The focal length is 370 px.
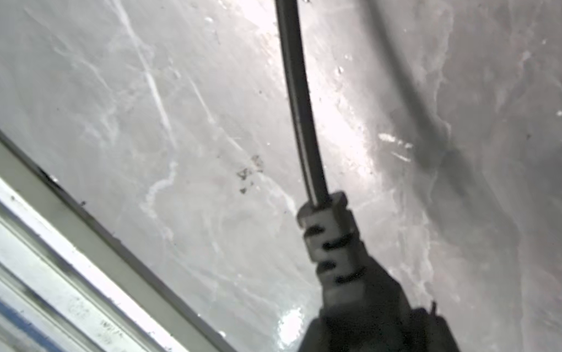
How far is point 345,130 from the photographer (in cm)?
12.2

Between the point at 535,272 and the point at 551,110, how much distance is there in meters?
0.061

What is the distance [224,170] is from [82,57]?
0.058 metres

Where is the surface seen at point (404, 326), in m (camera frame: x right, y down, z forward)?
(0.029, 0.032, 0.085)

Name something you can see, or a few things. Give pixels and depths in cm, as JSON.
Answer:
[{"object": "plug", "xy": [354, 298], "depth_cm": 8.6}]

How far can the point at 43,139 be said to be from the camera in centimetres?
16.4

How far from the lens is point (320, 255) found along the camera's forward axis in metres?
0.089

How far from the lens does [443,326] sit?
86 mm

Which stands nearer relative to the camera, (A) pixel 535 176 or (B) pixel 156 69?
(A) pixel 535 176

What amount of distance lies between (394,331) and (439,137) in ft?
0.191

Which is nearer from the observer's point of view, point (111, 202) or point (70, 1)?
point (70, 1)

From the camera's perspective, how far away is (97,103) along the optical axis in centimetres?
14.7

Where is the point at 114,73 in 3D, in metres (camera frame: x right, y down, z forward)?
(-0.054, -0.033, 0.139)

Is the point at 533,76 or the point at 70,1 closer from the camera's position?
the point at 533,76

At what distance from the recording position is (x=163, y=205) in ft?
0.535

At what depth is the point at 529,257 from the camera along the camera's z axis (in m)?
0.124

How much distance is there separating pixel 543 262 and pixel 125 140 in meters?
0.160

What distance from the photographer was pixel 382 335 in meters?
0.085
